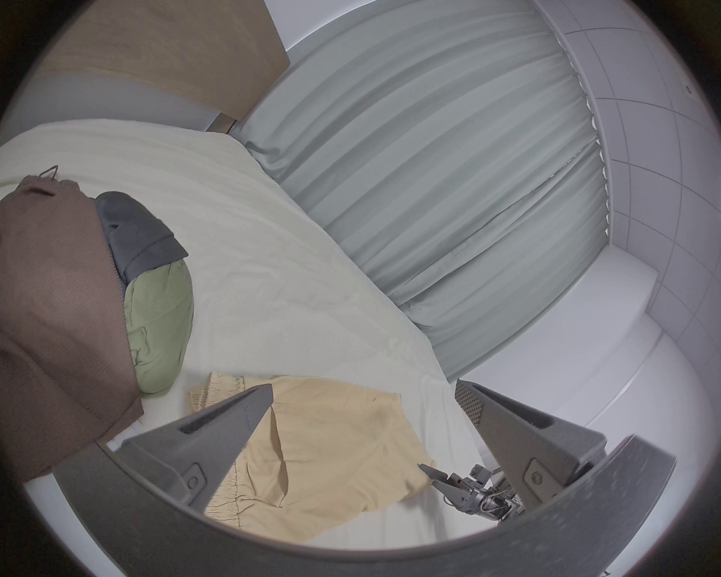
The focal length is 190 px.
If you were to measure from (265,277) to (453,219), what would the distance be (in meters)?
1.150

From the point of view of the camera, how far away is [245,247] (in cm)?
37.9

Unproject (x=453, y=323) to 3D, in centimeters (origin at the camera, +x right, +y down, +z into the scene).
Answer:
(79.4, 29.1, 154.9)

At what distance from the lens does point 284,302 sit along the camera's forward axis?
38.6 cm

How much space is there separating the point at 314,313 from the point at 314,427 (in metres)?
0.276

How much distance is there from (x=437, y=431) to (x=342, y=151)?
1296mm

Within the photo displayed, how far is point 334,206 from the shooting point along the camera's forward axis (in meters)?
1.023

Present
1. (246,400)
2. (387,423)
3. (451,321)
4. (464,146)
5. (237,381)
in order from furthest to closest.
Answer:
(451,321)
(464,146)
(387,423)
(237,381)
(246,400)

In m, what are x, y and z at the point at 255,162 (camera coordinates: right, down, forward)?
(-0.503, -0.609, 0.762)

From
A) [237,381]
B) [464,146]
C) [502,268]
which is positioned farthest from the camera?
[502,268]

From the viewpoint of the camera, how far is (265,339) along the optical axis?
0.287 m

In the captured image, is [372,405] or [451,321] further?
[451,321]

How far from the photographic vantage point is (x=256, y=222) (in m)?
0.478

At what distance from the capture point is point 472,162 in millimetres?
922

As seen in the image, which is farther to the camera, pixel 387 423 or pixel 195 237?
pixel 387 423

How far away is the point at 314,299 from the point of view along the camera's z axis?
497mm

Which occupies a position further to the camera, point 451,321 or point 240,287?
point 451,321

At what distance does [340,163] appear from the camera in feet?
2.995

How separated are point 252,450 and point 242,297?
232 mm

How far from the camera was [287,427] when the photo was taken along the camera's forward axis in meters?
0.182

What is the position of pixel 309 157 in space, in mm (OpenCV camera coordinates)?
(-256, -669, 860)

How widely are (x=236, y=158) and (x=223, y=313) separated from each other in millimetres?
703

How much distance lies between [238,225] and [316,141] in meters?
0.741
